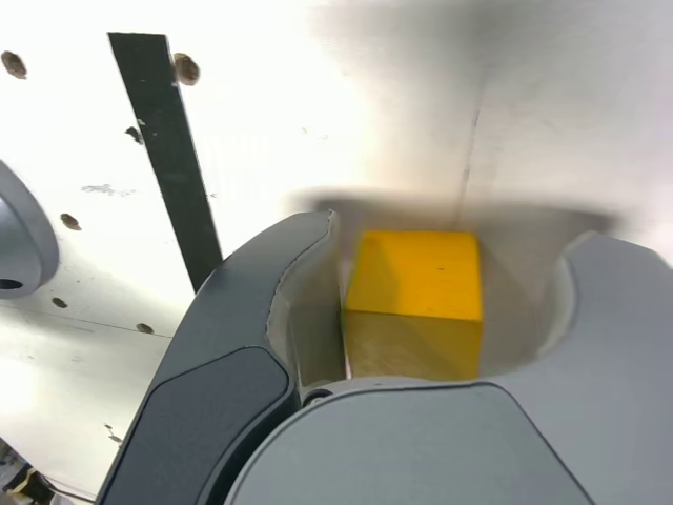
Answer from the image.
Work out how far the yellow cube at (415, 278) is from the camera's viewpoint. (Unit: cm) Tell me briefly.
The yellow cube at (415, 278) appears at a camera distance of 12.4 centimetres.
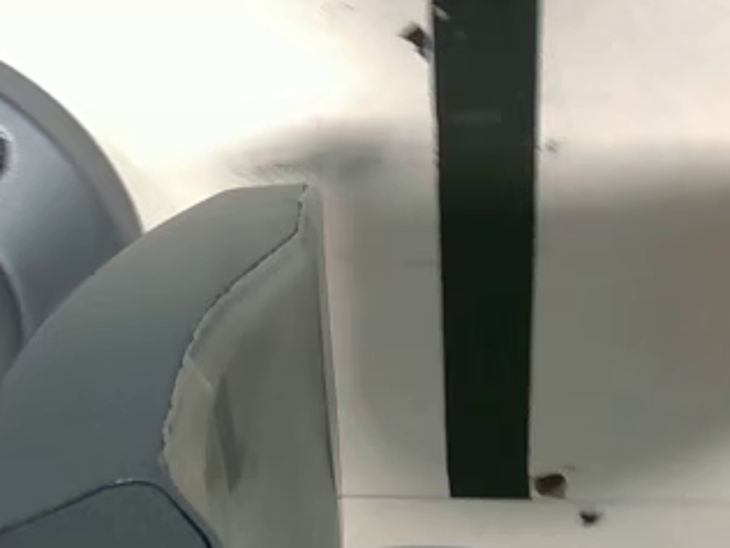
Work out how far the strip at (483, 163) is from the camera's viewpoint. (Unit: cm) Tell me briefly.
The strip at (483, 163) appears at a camera distance of 18.2 centimetres.
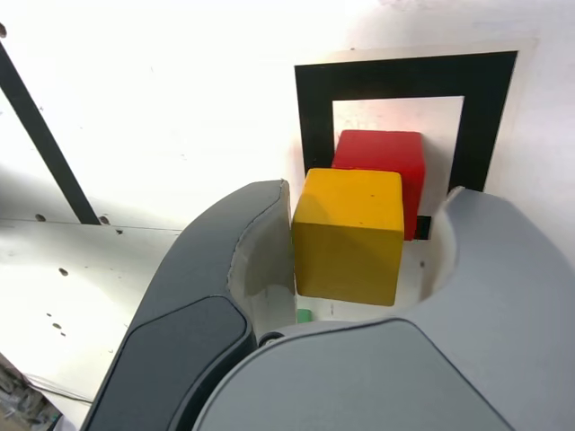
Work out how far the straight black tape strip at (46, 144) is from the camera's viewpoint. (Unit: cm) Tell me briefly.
The straight black tape strip at (46, 144) appears at a camera distance of 23.9 centimetres.
